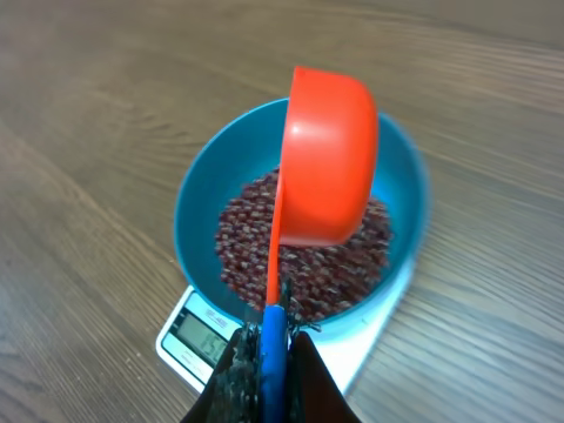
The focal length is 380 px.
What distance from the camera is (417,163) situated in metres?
0.230

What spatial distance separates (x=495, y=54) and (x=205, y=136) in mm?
315

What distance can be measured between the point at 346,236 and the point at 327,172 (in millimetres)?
26

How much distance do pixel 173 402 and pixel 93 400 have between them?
79 millimetres

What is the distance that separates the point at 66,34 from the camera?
620 mm

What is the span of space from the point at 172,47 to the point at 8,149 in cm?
26.7

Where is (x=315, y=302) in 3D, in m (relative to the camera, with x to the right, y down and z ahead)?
(0.023, 0.062, 0.258)

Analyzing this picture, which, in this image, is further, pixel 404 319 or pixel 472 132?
pixel 472 132

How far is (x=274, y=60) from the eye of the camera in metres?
0.459

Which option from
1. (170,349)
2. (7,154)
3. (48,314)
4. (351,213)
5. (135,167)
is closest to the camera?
(351,213)

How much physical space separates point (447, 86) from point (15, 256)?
50.3cm

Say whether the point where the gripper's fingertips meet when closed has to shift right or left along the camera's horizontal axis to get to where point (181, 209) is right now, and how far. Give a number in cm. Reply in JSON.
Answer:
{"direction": "left", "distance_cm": 7.1}

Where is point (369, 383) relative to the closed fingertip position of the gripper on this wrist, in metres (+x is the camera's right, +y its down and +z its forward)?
(0.064, 0.093, 0.186)

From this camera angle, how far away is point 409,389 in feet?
0.895

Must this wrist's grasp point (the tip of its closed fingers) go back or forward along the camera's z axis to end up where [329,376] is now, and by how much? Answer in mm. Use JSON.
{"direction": "back", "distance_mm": 26}

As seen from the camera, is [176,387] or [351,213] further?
[176,387]

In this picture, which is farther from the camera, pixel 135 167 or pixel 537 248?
pixel 135 167

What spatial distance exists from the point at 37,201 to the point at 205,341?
1.003 feet

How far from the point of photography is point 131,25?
22.87 inches

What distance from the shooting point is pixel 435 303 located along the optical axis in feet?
0.960

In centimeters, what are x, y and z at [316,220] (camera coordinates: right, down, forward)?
(1.1, 0.3, 11.8)

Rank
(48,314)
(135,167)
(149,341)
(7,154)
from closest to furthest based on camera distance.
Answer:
(149,341) → (48,314) → (135,167) → (7,154)

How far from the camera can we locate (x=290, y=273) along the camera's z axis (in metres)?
0.271

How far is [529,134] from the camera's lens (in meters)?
0.332

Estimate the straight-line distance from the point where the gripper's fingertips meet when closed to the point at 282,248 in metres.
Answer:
0.191

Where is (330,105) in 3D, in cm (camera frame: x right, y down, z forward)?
(1.5, -3.2, 11.4)

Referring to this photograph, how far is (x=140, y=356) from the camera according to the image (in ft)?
1.113
